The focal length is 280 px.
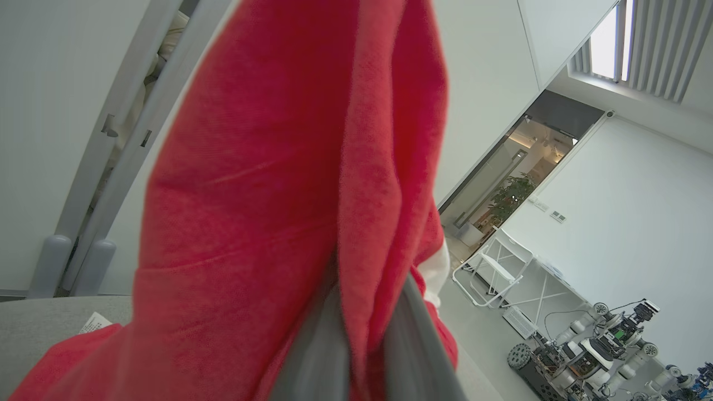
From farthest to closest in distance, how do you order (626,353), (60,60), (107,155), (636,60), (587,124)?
(587,124)
(636,60)
(626,353)
(107,155)
(60,60)

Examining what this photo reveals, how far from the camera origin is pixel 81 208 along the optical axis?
50.5 centimetres

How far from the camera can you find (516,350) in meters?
2.130

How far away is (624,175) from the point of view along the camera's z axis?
2.685 meters

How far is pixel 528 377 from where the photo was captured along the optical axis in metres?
1.980

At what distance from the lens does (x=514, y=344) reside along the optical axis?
8.051 feet

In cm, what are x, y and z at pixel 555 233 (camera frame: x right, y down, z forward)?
(216.8, 15.4, 297.2)

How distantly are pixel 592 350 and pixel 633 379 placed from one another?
0.350 metres

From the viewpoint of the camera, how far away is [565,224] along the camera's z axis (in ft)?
9.628

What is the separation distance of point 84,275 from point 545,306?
137.10 inches

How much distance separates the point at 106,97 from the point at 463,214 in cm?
440.7

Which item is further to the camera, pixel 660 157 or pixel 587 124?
pixel 587 124

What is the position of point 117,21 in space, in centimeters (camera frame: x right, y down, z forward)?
(-34.2, -28.1, 37.2)

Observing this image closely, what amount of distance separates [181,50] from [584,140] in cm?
390.0

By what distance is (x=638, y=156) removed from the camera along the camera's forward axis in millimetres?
2646

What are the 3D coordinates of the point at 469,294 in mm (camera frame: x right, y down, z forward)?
(1212, 817, 2956)

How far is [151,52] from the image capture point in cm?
41.6

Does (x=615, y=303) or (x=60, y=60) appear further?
(x=615, y=303)

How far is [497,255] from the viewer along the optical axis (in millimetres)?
3020

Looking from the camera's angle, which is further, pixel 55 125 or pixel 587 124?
pixel 587 124

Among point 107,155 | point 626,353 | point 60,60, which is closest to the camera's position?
point 60,60

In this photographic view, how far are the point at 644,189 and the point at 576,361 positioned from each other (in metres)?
1.950

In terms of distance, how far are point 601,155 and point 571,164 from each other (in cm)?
27.9
